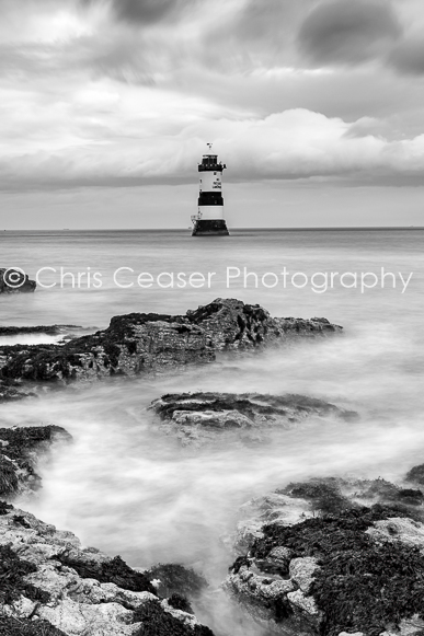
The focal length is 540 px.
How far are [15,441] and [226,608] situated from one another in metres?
4.46

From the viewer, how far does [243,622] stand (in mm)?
5340

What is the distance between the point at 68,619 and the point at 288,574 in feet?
7.36

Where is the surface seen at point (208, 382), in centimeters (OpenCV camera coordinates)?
(-8, 154, 1309)

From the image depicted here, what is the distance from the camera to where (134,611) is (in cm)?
452

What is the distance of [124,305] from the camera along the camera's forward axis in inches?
939

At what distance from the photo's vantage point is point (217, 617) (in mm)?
5438

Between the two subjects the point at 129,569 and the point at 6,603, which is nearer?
the point at 6,603

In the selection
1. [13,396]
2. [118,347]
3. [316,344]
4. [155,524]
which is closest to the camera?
[155,524]

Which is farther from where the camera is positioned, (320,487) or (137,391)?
(137,391)

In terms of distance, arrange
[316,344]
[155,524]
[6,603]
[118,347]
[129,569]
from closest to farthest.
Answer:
[6,603] → [129,569] → [155,524] → [118,347] → [316,344]

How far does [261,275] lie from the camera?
127 feet

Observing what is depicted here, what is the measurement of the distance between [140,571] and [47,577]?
4.49 ft

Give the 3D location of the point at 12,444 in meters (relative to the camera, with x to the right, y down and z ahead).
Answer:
(-3.04, 1.93, 8.38)

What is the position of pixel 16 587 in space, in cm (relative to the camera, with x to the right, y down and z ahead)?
(-157, 216, 451)

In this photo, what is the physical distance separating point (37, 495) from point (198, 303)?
17701 mm

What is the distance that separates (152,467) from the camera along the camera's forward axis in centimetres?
862

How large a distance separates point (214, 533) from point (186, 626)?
2.26m

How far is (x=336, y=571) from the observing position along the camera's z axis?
5.29 metres

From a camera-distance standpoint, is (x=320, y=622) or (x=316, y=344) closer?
(x=320, y=622)

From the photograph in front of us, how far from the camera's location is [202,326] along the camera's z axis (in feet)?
50.9

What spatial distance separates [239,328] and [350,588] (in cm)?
1113

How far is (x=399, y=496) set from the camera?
24.9 feet
